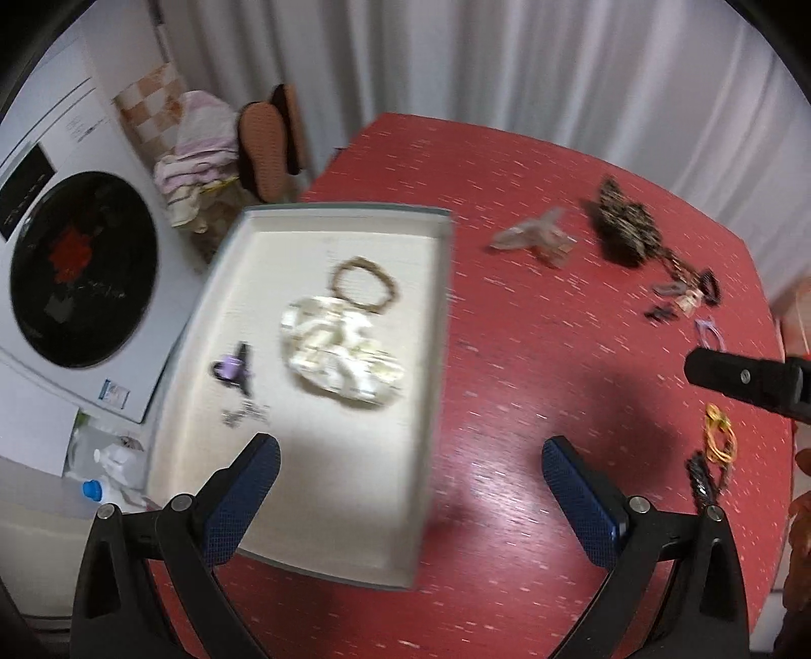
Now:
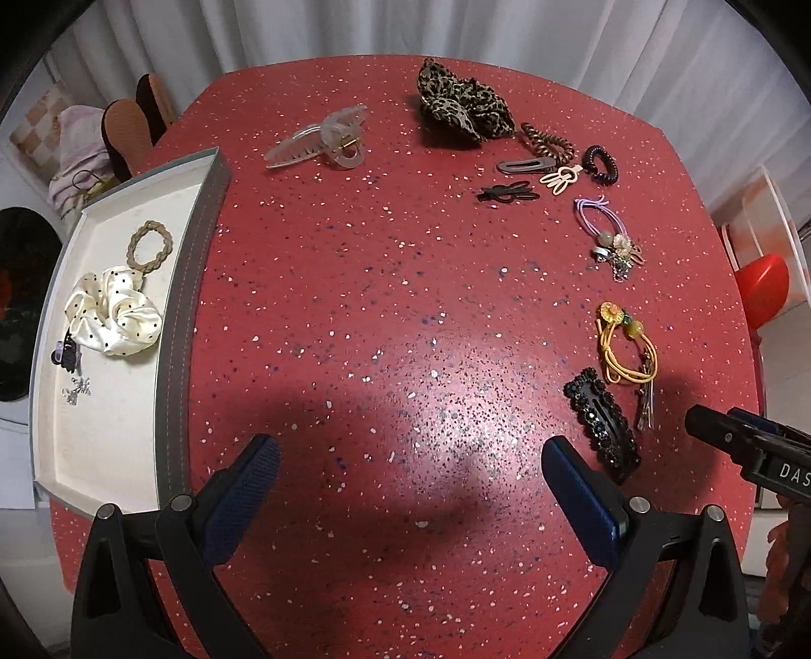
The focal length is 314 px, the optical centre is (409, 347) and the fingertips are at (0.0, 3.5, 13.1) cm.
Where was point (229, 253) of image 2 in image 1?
[466, 322]
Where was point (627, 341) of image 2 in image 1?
[720, 432]
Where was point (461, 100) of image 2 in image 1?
[633, 224]
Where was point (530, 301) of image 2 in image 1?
[673, 402]
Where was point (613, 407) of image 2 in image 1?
[710, 477]
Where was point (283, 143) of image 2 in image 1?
[510, 230]
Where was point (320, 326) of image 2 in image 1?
[555, 407]
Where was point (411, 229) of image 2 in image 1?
[608, 336]
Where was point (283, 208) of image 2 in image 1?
[508, 291]
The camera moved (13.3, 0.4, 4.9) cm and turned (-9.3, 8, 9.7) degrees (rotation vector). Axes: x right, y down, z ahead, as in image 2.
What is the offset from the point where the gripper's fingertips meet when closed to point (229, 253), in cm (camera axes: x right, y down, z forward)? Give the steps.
Same point in image 1: (466, 322)
Lens distortion: too large to triangulate
Depth: about 19.3 cm
Right of the camera: about -13.0 cm
Down from the camera: about -6.8 cm
Offset = (right, down, depth) - fingertips = (-13.0, -6.8, 19.3) - (0.0, 3.5, 13.1) = (-13.0, -10.3, 6.2) cm
Between the fingers? no
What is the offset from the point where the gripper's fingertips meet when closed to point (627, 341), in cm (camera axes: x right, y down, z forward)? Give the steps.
Same point in image 1: (720, 432)
Lens distortion: too large to triangulate
Depth: about 18.8 cm
Right of the camera: about 15.9 cm
Down from the camera: about -0.4 cm
Offset = (right, down, depth) - fingertips = (15.9, -0.4, 18.8) - (0.0, 3.5, 13.1) = (15.9, -3.9, 5.7) cm
Between the fingers? no
